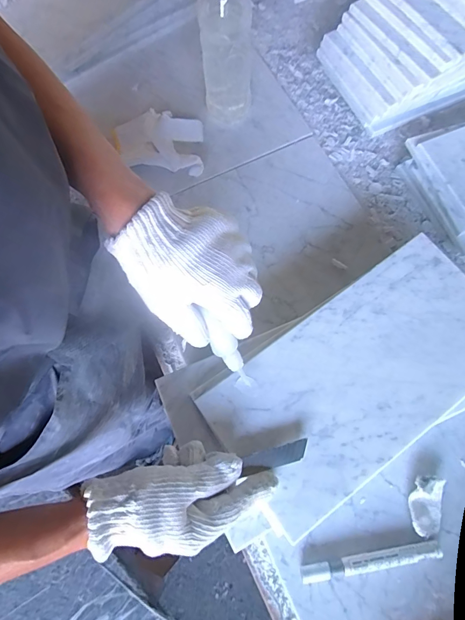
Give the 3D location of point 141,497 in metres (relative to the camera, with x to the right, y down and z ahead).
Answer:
(-0.069, 0.141, 0.272)

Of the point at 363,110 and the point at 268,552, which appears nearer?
the point at 268,552

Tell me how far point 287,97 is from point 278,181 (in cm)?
15.9

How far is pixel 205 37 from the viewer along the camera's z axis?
1.421 ft

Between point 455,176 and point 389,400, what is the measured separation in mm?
316

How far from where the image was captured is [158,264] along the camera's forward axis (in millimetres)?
272

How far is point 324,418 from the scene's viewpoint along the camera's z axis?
0.345 meters

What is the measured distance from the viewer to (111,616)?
0.509 meters

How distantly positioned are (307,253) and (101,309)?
276mm

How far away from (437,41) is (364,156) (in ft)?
0.485

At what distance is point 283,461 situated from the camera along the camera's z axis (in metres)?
0.324

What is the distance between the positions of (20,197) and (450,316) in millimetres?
385

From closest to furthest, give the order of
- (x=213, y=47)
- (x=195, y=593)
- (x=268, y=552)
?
(x=268, y=552) → (x=213, y=47) → (x=195, y=593)

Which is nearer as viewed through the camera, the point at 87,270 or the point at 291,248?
the point at 87,270

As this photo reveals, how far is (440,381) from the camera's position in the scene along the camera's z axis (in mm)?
352

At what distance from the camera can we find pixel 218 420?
346mm

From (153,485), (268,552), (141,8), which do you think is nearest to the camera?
(153,485)

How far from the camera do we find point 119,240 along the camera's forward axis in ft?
0.874

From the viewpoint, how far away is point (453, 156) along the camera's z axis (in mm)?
469

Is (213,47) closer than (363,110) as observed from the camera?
Yes

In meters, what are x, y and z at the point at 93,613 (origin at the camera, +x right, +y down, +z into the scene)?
(-0.197, 0.430, 0.511)

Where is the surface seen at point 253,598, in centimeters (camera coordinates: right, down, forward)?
(6.1, 85.3, 106.9)

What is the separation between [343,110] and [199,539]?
23.17 inches
